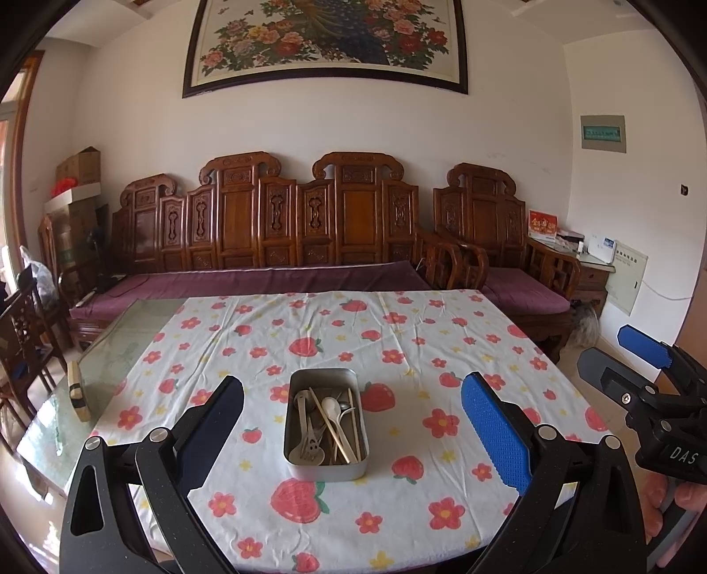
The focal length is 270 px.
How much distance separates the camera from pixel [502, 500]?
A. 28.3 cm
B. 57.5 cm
A
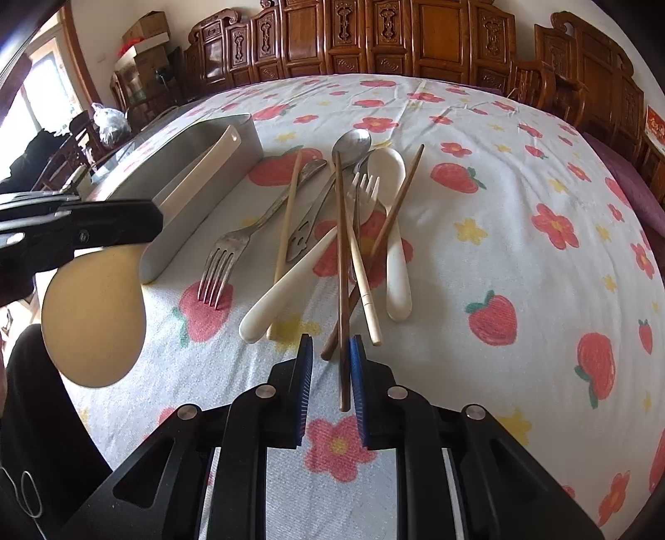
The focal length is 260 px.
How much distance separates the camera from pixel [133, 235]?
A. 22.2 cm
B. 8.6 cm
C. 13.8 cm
B
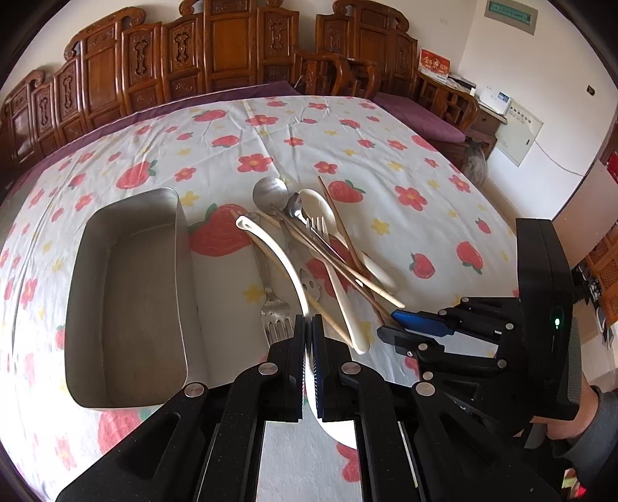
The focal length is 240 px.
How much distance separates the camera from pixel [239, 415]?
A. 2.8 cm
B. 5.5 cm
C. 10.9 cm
B
